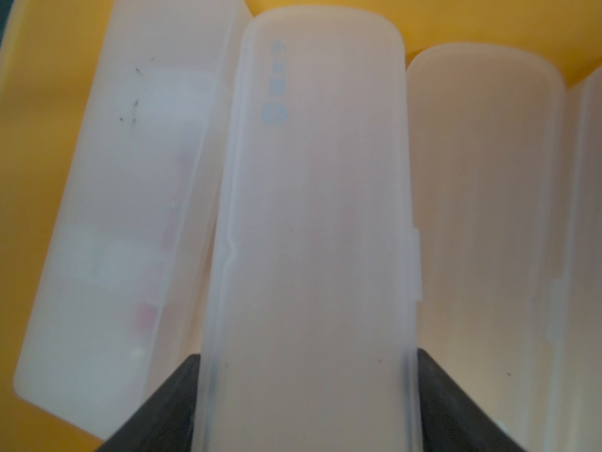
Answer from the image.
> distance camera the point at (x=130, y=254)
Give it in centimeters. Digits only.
11.6
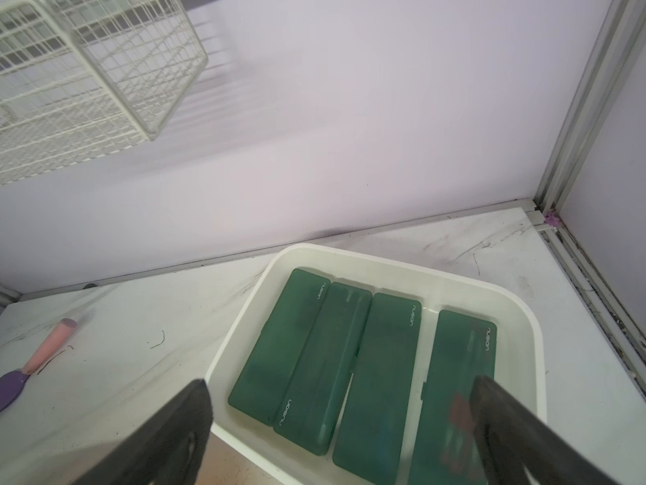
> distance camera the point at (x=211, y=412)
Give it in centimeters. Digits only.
10.3
